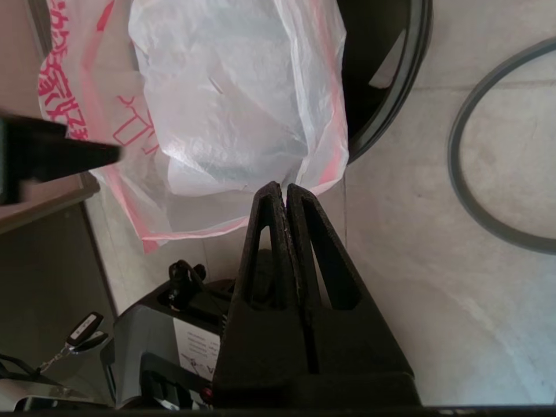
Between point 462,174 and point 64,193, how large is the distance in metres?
0.769

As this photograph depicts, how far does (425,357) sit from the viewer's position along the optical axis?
2.032 feet

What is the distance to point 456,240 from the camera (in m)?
0.531

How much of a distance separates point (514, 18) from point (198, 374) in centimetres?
57.3

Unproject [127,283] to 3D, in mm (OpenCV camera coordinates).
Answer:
(-388, 193, 934)

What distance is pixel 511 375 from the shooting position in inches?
22.15

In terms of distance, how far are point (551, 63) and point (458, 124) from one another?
105 mm

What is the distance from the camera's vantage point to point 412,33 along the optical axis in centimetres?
23.9

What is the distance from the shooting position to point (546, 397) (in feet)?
1.804

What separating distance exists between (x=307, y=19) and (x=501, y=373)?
0.586 meters

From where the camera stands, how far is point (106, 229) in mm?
896

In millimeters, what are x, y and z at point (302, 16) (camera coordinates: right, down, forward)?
(14, -118, 230)

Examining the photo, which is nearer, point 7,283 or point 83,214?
point 7,283

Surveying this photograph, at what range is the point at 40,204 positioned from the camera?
0.747 meters

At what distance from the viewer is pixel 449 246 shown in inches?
21.26

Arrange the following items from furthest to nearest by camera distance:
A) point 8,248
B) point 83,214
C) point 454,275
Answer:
point 83,214 > point 8,248 > point 454,275

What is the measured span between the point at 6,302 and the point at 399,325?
2.668 feet

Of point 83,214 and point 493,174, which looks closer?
point 493,174

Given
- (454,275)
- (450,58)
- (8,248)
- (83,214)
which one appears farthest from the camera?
(83,214)

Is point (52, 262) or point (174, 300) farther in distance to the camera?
point (52, 262)

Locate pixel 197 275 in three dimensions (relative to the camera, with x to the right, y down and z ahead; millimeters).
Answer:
(-120, 100, 547)

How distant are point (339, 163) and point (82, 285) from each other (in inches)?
34.68

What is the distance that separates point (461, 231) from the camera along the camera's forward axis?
0.524m
